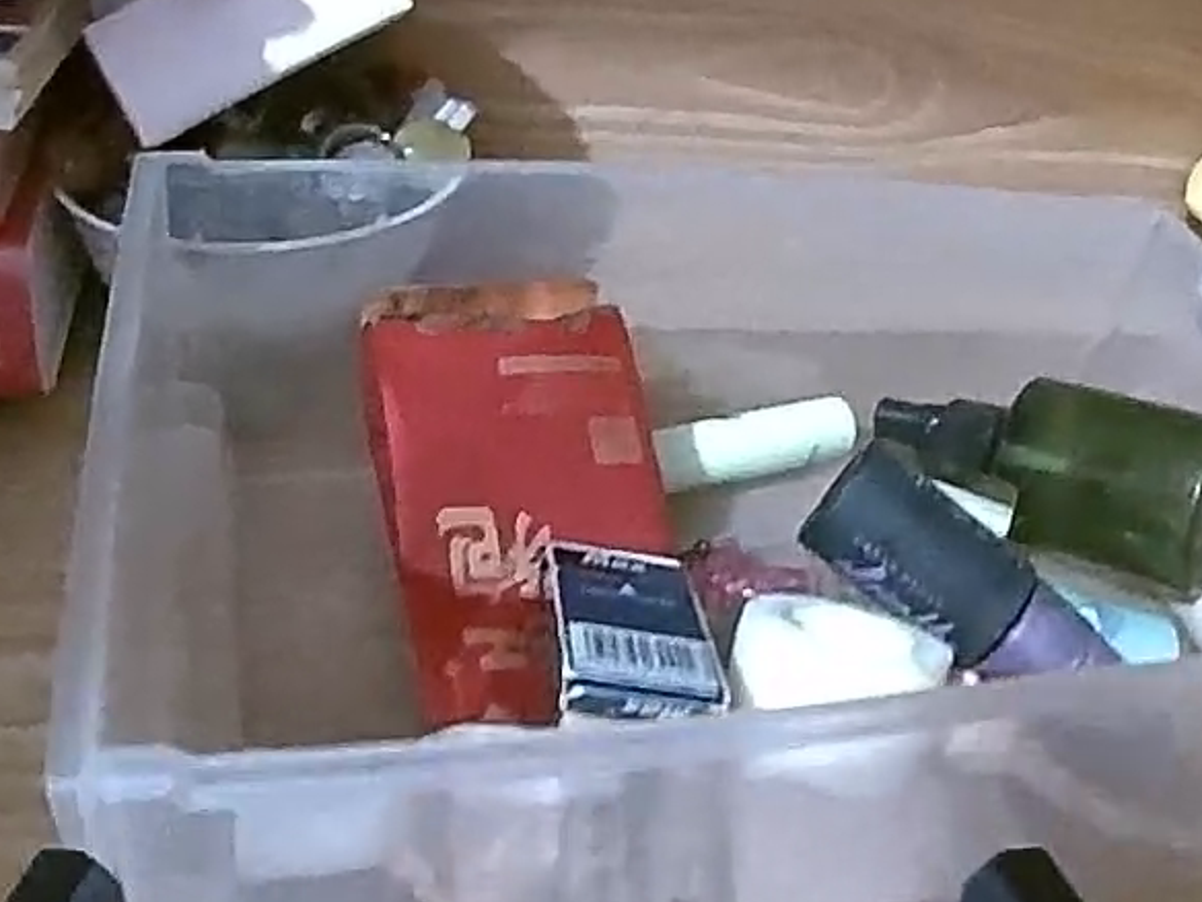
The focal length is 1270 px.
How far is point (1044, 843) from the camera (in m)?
0.190
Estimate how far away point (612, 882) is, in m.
0.167
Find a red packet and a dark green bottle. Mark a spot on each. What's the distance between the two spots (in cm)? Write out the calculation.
Red packet: at (505, 417), depth ≈ 25.0 cm
Dark green bottle: at (1122, 480), depth ≈ 26.0 cm
Gap across the image ≈ 13.6 cm
Depth gap = 26.0 − 25.0 = 1.0 cm
Distance = √(gap across the image² + depth gap²) = √(13.6² + 1.0²) = 13.6 cm
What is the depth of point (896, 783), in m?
0.164
